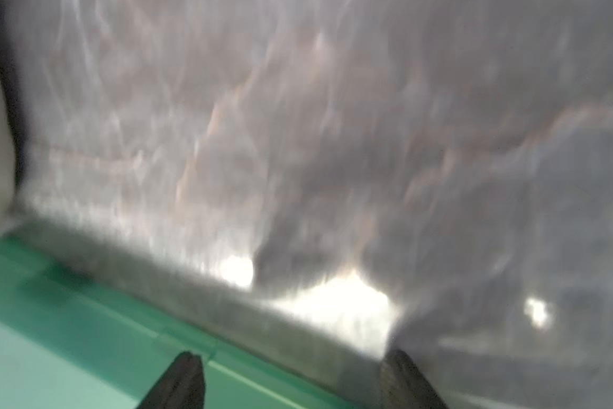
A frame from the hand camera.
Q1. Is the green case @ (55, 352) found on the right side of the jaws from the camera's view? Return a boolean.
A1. False

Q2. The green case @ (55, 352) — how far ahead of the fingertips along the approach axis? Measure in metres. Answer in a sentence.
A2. Measured along the approach axis, the fingertips are short of the green case @ (55, 352) by 0.01 metres.

